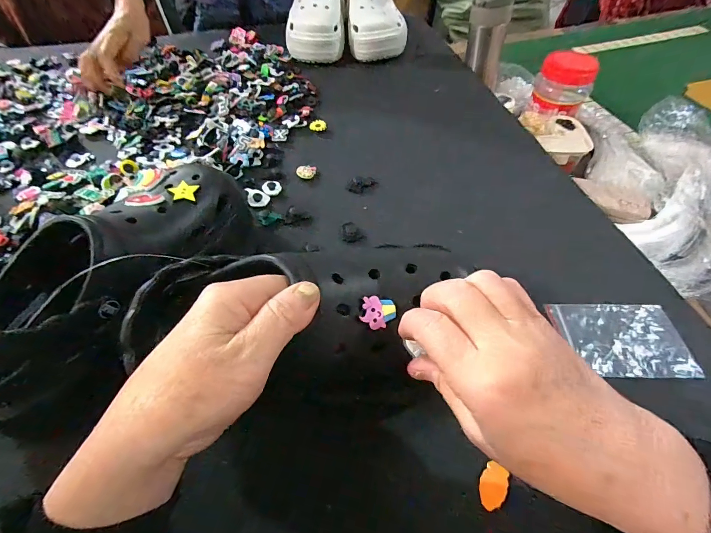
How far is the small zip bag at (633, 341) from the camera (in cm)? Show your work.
Opposite edges: (544, 307), (704, 377)
Real size ≈ 15.8 cm
Size in the image = √((704 − 544)² + (377 − 307)²) = 175 px
Focal length ≈ 340 px
Depth = focal length × real size ÷ size in the image = 340 × 15.8 ÷ 175 = 30.7 cm
